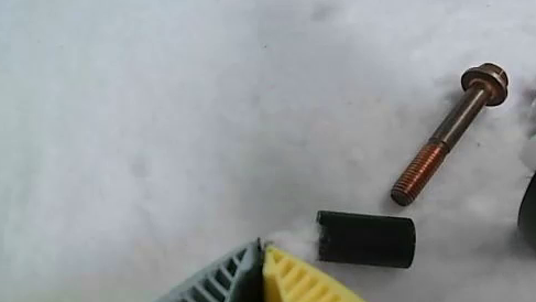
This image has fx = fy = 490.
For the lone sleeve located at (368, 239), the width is 1.7 cm.
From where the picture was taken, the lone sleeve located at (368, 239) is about 16.8 cm away.
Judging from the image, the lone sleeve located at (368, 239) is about 3.3 cm long.
